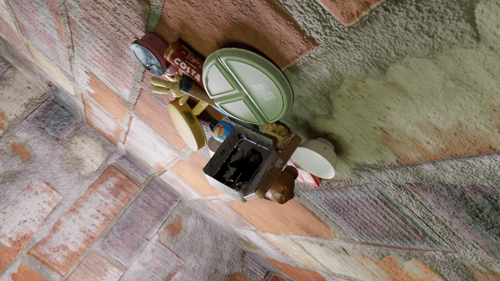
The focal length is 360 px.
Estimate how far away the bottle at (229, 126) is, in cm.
108.5
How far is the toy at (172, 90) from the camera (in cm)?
101.9
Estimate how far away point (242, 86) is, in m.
0.827
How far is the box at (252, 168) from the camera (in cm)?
92.1
